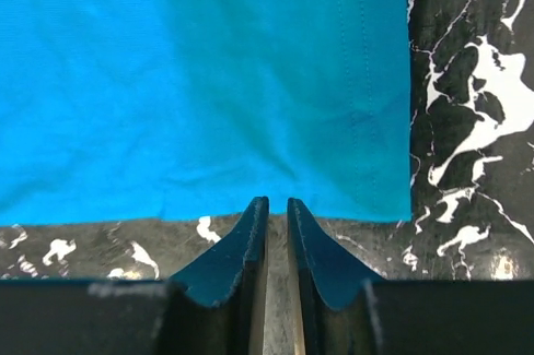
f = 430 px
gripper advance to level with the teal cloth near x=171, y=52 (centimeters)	4.5
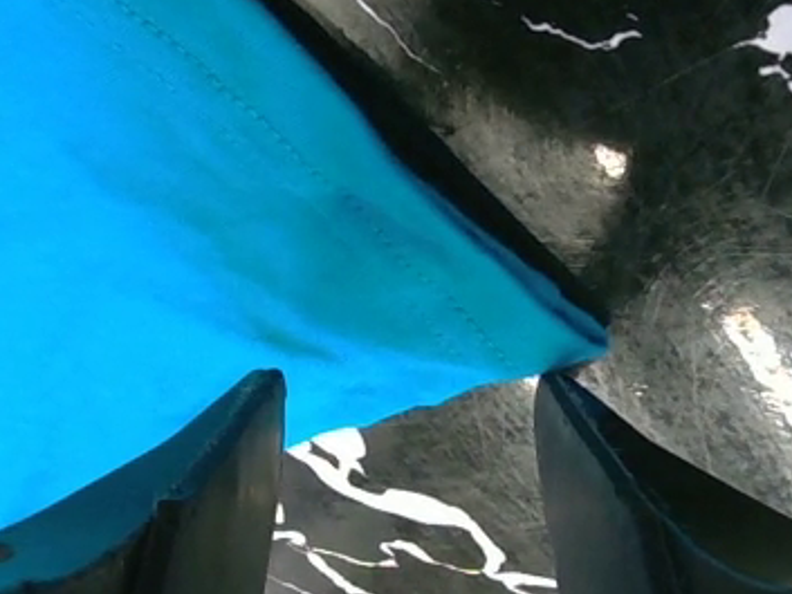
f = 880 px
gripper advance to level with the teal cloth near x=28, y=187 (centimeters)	2.8
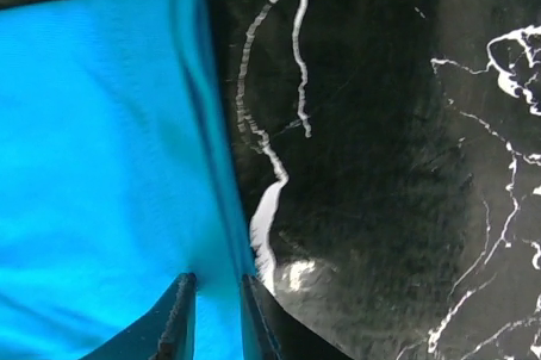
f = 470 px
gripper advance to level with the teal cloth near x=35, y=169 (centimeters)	2.4
